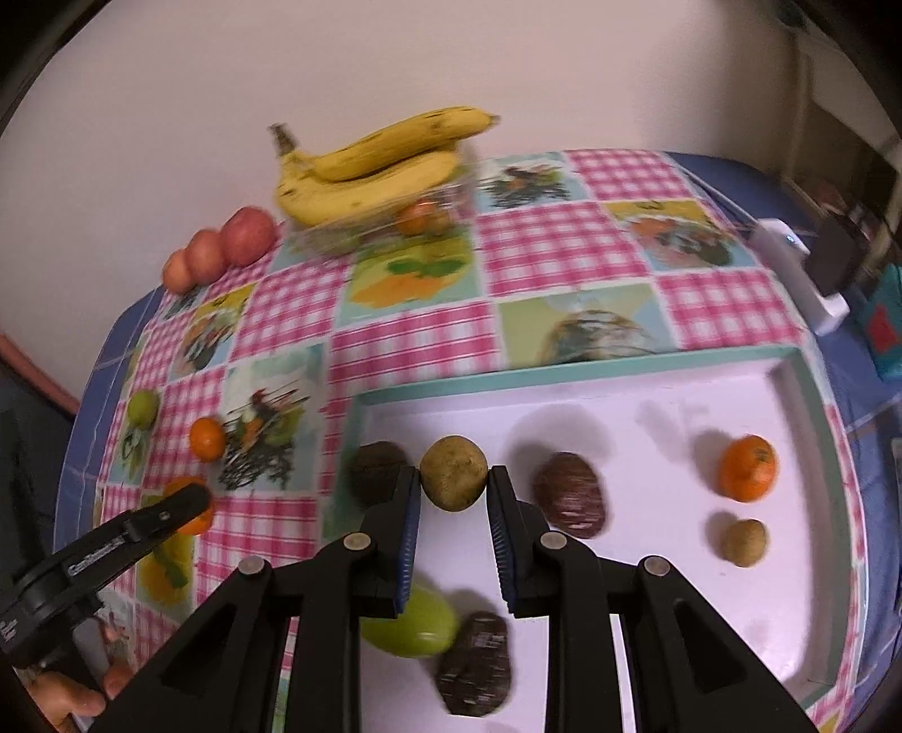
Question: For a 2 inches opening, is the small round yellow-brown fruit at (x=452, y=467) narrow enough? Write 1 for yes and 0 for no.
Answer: 1

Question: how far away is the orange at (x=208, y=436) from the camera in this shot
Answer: Roughly 8.8 inches.

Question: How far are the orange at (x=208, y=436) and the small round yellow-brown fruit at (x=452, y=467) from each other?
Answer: ~8.7 inches

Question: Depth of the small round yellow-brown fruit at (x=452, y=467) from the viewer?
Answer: It's 4.5 inches away.

